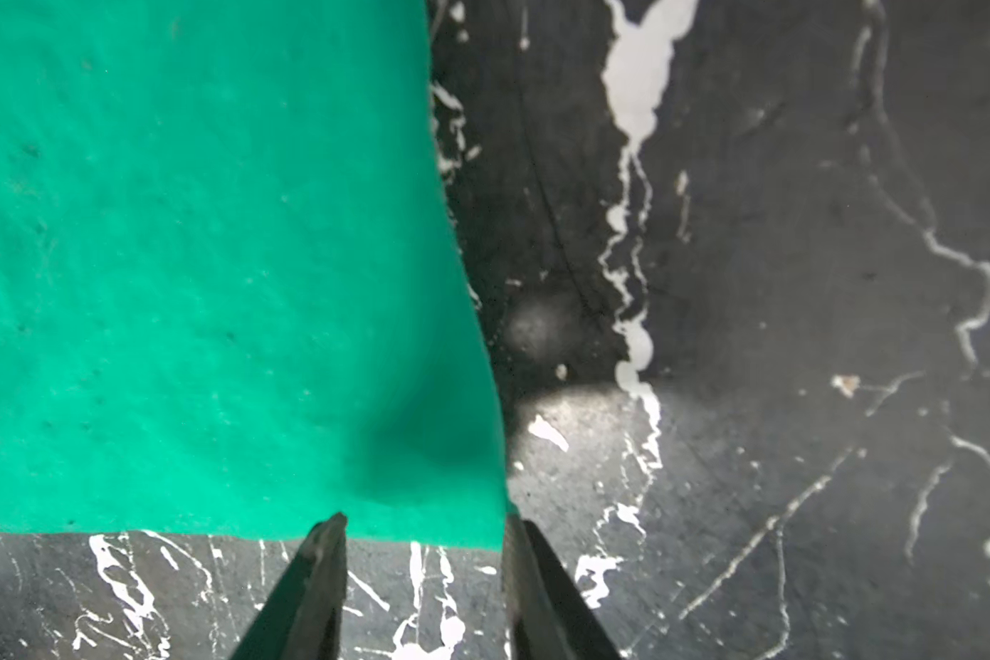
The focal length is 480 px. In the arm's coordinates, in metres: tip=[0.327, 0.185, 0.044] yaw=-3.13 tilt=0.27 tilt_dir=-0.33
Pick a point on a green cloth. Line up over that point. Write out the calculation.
Green cloth: at (110, 256)
Where the gripper would land: (461, 431)
Offset right in the image ≈ -0.088 m
Offset up in the image ≈ 0.041 m
Image right, in the arm's axes = (cos(yaw), sin(yaw)) = (cos(-3.13), sin(-3.13)) = (-1.000, -0.012)
Image up, in the arm's axes = (-sin(yaw), cos(yaw)) = (0.012, -1.000)
Move = offset right × image right + offset up × image up = -0.088 × (-1.000, -0.012) + 0.041 × (0.012, -1.000) = (0.088, -0.040) m
New position = tip + move = (0.327, 0.185) + (0.088, -0.040) = (0.415, 0.145) m
Length of the move = √(0.088² + (-0.040)²) = 0.097 m
Lined up before the move (within 0.02 m)? 0.097 ≥ 0.02, so no
